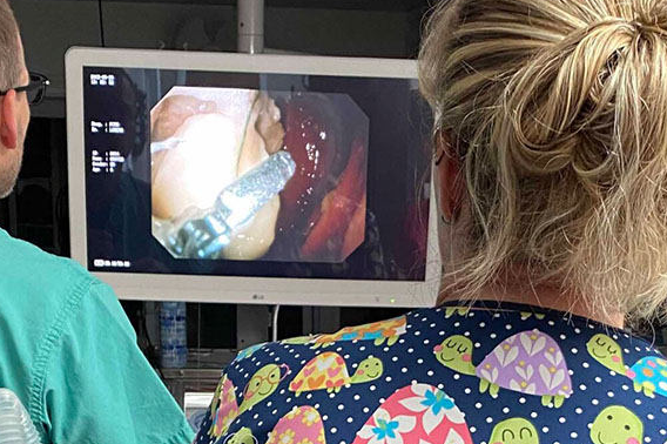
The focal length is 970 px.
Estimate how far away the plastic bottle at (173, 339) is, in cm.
205.5
